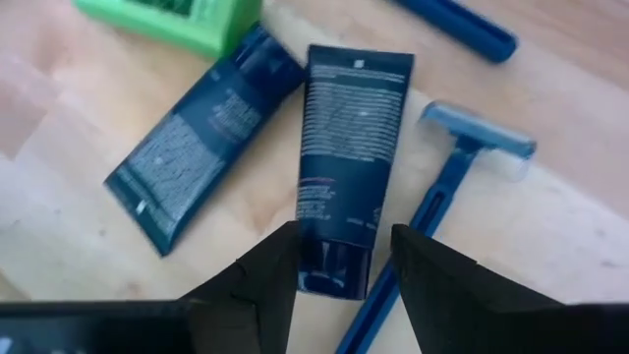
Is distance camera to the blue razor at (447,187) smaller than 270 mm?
yes
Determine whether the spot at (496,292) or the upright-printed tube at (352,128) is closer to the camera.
the spot at (496,292)
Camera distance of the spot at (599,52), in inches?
roughly 5.1 in
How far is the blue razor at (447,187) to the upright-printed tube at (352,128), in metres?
roughly 0.048 m
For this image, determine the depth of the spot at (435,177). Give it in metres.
roughly 0.131 m
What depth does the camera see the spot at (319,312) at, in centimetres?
roughly 13.2 cm
